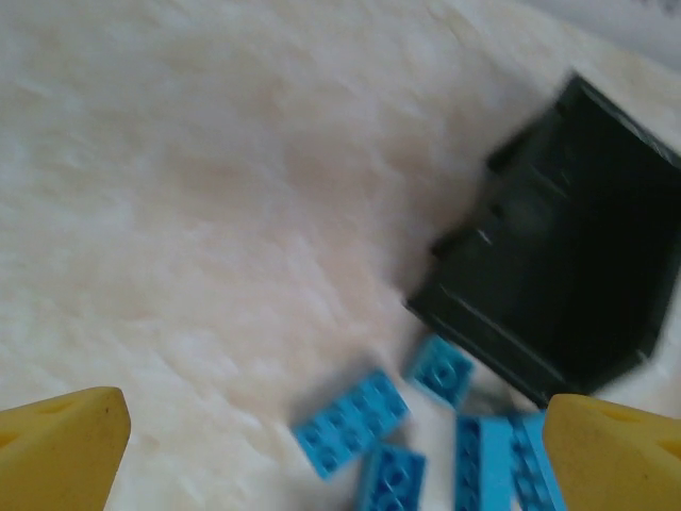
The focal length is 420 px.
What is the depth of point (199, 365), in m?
0.244
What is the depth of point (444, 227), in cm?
30.6
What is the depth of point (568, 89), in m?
0.259
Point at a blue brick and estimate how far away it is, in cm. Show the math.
Position in the image: (342, 431)
Opposite edges: (307, 455), (397, 392)
Size in pixels = √((397 - 307)² + (455 - 392)²) = 110 px
Physical size ≈ 6.2 cm
Depth = focal length × physical size / size in pixels = 420 × 6.2 / 110 = 23.7 cm
